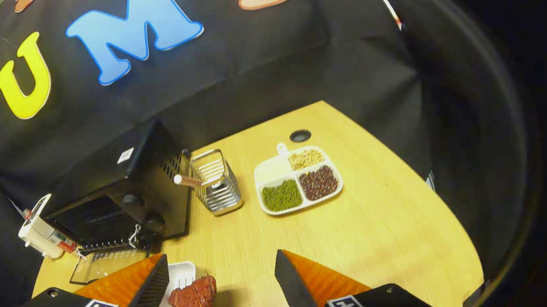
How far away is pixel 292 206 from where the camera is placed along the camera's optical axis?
1.143ft

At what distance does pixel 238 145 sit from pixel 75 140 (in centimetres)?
55.1

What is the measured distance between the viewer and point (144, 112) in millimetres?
522

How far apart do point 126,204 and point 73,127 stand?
48.1cm

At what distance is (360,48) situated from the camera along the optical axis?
0.546m

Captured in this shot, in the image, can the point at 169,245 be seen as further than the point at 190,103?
No

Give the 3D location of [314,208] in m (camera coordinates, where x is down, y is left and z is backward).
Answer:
(0.103, -0.073, -0.345)

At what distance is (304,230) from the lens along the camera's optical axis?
0.316m

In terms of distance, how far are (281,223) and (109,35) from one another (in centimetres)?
67.5

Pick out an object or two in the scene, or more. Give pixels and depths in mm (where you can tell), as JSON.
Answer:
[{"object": "wooden table", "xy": [388, 235], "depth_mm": 259}, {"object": "oven", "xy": [123, 192], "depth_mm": 267}, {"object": "wire utensil holder", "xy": [216, 186]}, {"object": "bottle", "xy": [47, 235], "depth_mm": 272}]

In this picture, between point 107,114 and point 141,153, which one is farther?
point 107,114

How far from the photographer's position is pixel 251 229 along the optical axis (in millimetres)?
344

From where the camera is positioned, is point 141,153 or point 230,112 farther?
point 230,112

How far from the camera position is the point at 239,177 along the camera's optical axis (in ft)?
1.529

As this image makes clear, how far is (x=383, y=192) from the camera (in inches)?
12.79

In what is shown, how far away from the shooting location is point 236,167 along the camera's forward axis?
50.2 cm

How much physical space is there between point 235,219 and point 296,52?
0.518 meters

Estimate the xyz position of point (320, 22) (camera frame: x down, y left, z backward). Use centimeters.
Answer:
(-43.5, -17.2, -51.0)
